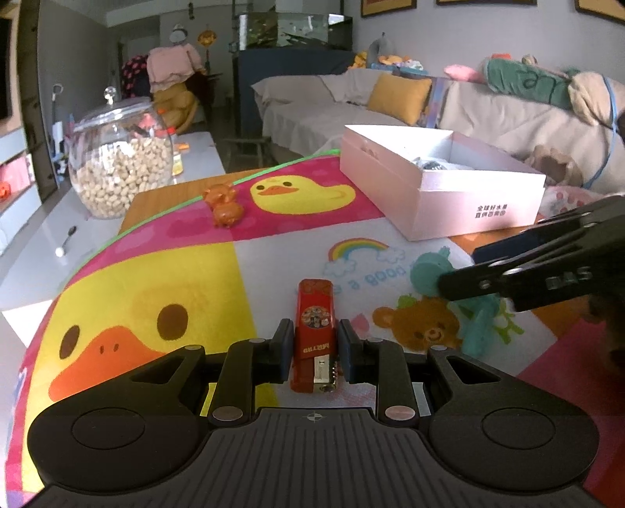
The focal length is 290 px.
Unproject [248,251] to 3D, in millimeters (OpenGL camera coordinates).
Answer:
(-54, 6, -241)

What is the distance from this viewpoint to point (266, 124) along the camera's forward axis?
73.17 inches

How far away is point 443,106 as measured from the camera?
116.6 centimetres

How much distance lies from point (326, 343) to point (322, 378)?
1.8cm

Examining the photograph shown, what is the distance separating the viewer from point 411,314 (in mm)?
185

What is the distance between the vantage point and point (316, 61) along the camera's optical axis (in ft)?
6.419

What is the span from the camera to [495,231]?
0.903 ft

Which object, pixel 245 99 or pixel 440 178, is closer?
pixel 440 178

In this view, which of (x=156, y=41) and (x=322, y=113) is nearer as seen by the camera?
(x=322, y=113)

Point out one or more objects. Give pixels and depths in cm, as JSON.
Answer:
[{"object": "pink box", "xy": [441, 187], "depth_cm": 23.0}, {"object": "red stapler", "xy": [314, 324], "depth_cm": 14.7}, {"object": "cartoon mat", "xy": [164, 281], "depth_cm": 20.3}]

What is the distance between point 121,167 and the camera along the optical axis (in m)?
0.516

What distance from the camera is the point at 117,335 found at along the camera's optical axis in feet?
0.515

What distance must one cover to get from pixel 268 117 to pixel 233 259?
1.859m

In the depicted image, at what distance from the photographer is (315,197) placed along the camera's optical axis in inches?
13.11

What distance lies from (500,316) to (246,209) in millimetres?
258

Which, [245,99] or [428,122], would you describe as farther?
[245,99]

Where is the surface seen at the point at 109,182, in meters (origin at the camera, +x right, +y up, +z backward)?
(-0.435, 0.161, -0.504)

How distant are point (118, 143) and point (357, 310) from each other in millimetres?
626
